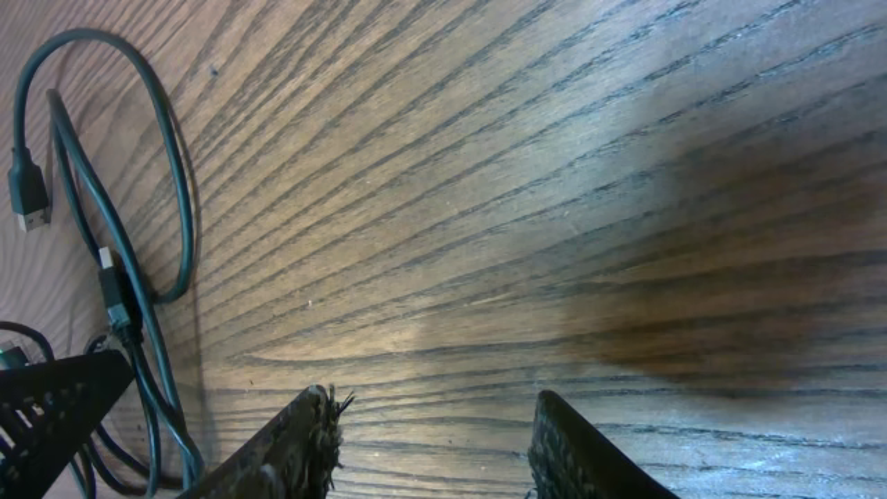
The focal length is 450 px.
State the distance between the gripper fingertips and the plug seen at <29, 194>. 26.5 centimeters
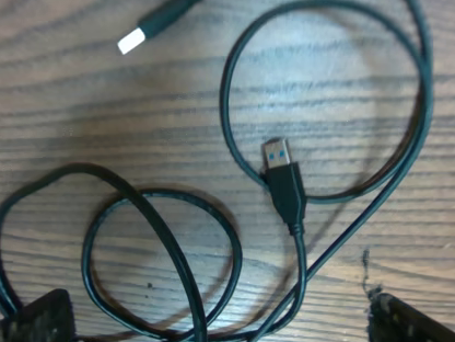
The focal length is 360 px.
State the distance between the gripper fingertips and the USB plug seen at <282, 175>. 9.6 centimeters
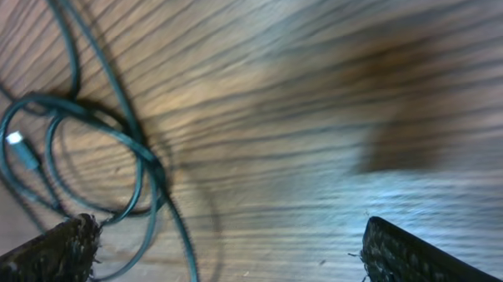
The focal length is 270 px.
State the distance between the gripper fingertips and the grey-sleeved plug seen at <24, 152>. 19.2 centimeters
